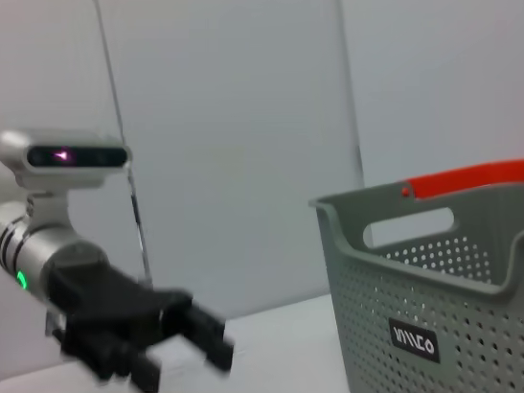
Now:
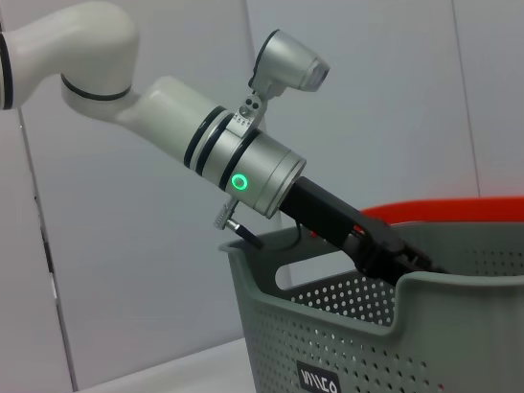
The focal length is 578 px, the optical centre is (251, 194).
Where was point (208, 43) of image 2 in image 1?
out of view
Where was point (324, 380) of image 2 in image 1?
[419, 338]
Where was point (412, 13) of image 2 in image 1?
out of view
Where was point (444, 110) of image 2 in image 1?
out of view
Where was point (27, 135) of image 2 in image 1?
[117, 90]
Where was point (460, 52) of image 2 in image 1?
out of view
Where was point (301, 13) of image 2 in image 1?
out of view
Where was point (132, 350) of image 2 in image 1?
[214, 302]
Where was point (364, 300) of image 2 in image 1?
[455, 262]
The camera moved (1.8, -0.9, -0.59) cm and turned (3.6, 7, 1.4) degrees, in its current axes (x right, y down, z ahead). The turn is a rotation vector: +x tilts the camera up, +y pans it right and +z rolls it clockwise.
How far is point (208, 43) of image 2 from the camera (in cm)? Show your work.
Match in image 1: out of view, so can't triangulate
Estimated depth ≈ 91.1 cm
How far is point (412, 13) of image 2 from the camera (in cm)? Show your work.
Match in image 1: out of view, so can't triangulate
Estimated depth ≈ 64.0 cm
